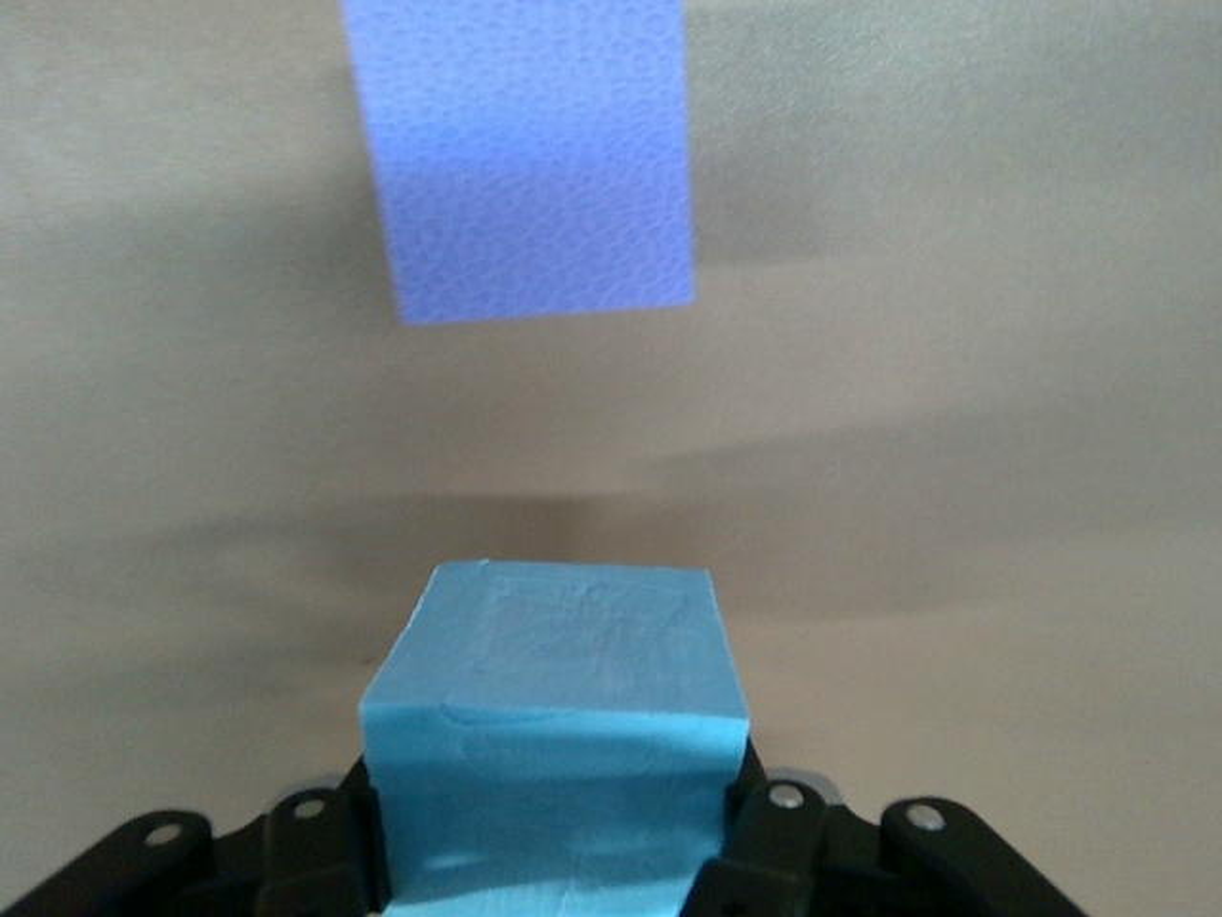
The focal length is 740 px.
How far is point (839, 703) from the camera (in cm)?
26.8
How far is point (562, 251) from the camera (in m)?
0.145
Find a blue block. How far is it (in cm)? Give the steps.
Pixel: (554, 711)
Edges: (365, 739), (745, 739)
Apparent size = 745 - 365 = 380 px
Real size ~ 6.2 cm
Depth = focal length * real size / apparent size = 740 * 6.2 / 380 = 12.1 cm
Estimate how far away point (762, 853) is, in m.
0.100
